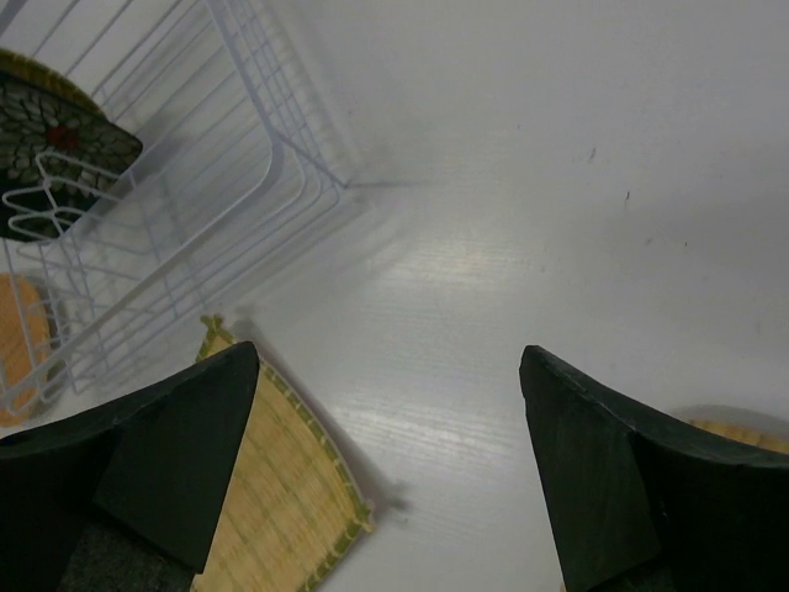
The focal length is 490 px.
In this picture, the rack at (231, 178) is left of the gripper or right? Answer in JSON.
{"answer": "left"}
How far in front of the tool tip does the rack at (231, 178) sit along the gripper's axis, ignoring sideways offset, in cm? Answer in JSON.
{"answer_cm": 28}
